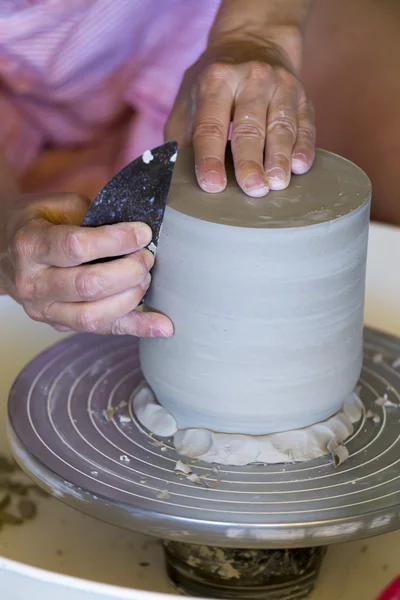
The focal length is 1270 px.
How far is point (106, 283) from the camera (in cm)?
77.5
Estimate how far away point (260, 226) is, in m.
0.757
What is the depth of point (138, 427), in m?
0.845
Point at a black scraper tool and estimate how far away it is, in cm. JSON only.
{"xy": [137, 192], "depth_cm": 78.5}
